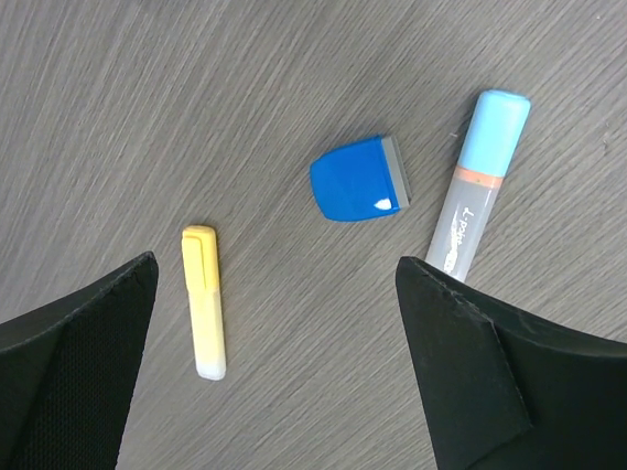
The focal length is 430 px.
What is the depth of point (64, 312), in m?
0.092
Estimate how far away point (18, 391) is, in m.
0.068
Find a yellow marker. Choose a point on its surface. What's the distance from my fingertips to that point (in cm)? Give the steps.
Where the fingertips would meet: pixel (281, 260), depth ≈ 14.9 cm
Yellow marker: pixel (200, 257), depth ≈ 29.1 cm
Forward = object depth − fingertip depth = 29.1 − 14.9 = 14.2 cm
Right of the fingertips ≈ -5.8 cm
Down from the fingertips ≈ 1.5 cm
Straight-line distance = √(forward² + right² + down²) = √(14.2² + (-5.8)² + 1.5²) = 15.4 cm
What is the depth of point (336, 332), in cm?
28.9
